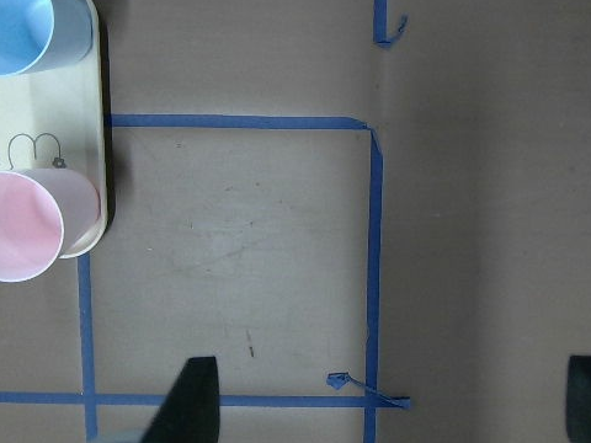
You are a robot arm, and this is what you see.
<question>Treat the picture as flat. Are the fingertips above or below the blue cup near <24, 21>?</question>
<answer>below</answer>
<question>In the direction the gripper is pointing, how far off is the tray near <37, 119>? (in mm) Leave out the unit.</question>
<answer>304</answer>
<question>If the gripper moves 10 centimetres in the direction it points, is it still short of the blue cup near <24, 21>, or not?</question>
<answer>yes</answer>
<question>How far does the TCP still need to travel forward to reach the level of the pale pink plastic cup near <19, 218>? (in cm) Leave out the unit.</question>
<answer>27.9</answer>
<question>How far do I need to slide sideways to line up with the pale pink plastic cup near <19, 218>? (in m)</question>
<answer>left: 0.274</answer>
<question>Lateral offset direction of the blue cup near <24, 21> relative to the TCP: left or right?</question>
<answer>left</answer>
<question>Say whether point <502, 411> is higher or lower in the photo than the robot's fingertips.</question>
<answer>lower</answer>
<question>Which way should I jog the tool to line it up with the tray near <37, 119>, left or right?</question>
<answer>left</answer>
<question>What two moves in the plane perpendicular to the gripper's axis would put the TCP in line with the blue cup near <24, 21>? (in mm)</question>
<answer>left: 271; up: 134</answer>
